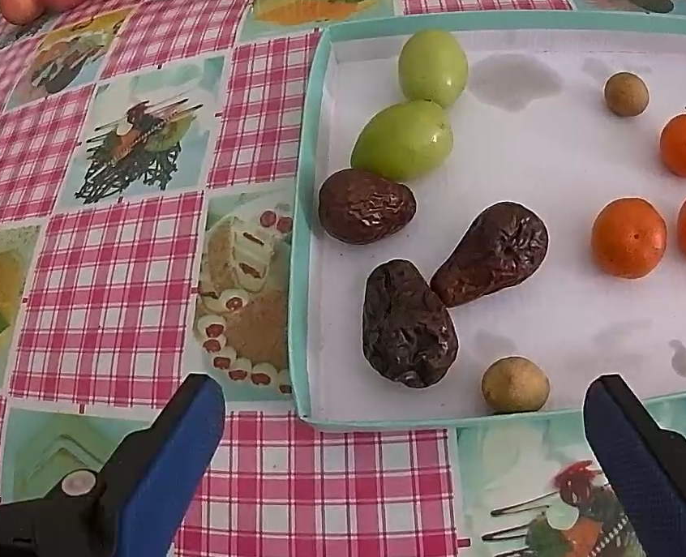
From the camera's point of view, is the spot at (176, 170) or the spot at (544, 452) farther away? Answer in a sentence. Between the spot at (176, 170) and the spot at (544, 452), the one that lies farther from the camera is the spot at (176, 170).
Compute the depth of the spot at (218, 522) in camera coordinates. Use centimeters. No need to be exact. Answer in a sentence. In camera coordinates, the spot at (218, 522) has a depth of 20 cm.
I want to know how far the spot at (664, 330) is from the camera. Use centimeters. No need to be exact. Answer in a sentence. The camera is separated from the spot at (664, 330) by 19 cm.
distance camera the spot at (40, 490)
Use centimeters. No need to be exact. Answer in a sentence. In this image, the depth of the spot at (40, 490) is roughly 21 cm.
